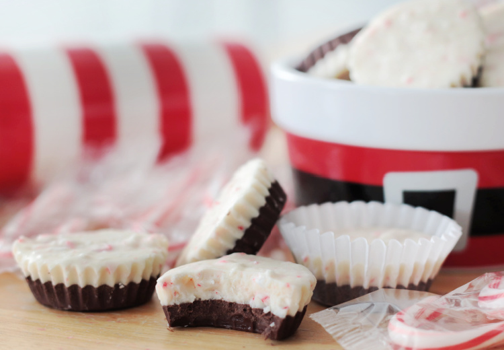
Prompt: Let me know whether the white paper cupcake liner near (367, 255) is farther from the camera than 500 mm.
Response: no

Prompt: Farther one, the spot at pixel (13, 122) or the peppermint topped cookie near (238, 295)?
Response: spot at pixel (13, 122)

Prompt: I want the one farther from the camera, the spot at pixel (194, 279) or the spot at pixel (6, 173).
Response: spot at pixel (6, 173)

